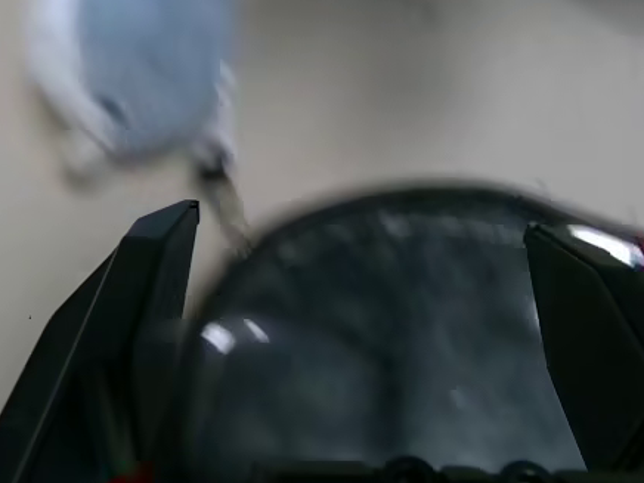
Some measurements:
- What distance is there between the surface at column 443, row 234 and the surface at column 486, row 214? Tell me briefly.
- ~0.020 meters
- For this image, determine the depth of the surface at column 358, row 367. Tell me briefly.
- 0.199 meters.
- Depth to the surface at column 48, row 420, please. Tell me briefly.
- Roughly 0.070 meters.
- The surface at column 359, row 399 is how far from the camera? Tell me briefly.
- Depth: 0.195 meters.
